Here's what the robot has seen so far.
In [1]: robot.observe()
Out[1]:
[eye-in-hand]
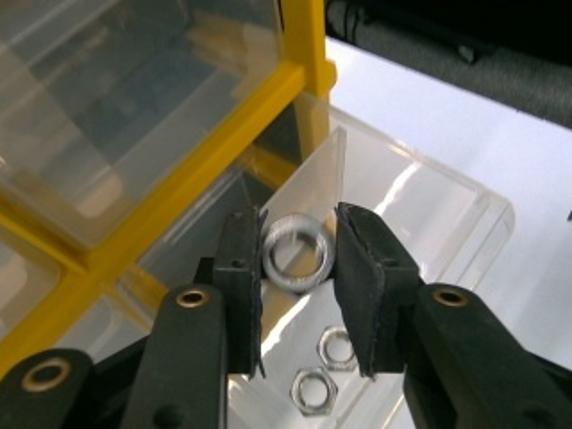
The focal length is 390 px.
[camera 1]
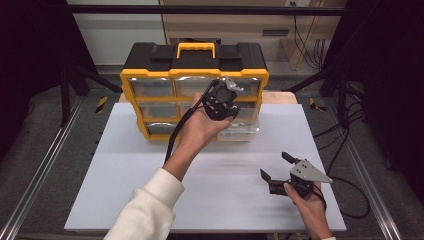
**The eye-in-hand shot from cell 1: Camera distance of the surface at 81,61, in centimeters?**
Roughly 9.5 centimeters

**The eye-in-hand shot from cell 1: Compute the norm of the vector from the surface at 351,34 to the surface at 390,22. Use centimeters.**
Roughly 13.6 centimeters

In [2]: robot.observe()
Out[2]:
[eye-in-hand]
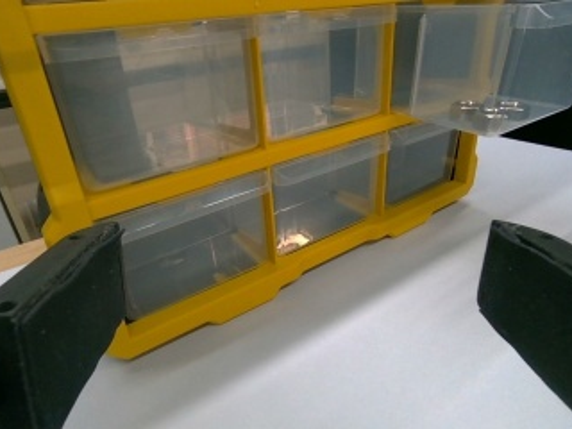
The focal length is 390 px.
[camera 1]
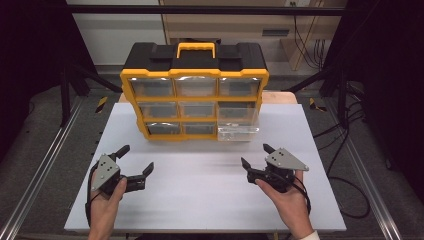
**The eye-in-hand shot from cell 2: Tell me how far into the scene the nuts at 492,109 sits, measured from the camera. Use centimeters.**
Roughly 26.8 centimeters

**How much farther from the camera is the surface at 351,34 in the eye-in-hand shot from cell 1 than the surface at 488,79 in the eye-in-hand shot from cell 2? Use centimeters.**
103.7 centimeters

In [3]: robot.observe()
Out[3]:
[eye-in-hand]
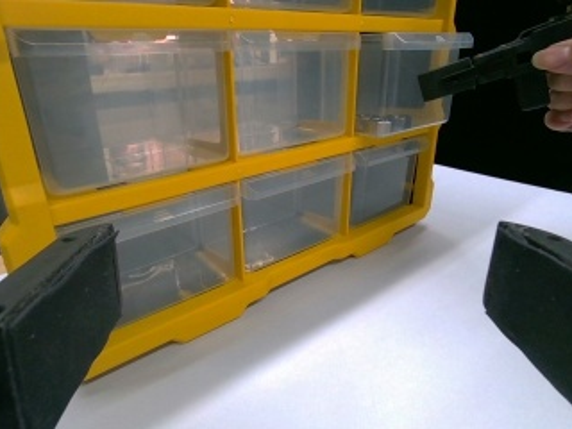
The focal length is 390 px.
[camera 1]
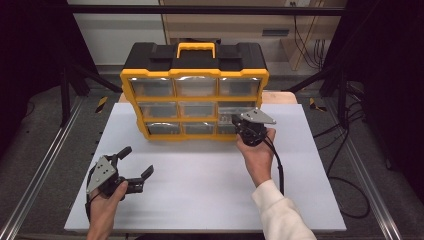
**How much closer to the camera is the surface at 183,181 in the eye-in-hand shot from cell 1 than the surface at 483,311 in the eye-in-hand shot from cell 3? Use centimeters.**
16.6 centimeters

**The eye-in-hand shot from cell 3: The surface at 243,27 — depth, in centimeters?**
Roughly 23.7 centimeters

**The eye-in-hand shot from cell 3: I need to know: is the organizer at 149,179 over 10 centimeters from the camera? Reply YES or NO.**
YES

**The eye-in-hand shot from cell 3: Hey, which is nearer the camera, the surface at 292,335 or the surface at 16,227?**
The surface at 16,227

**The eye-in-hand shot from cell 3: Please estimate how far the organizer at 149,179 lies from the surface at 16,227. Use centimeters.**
Roughly 7.5 centimeters

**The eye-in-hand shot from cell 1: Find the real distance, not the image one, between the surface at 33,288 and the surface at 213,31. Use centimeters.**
Roughly 10.3 centimeters

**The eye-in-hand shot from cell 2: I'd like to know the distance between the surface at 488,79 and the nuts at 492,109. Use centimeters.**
Roughly 2.1 centimeters

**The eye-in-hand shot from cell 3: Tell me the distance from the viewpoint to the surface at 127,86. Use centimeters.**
Roughly 20.6 centimeters

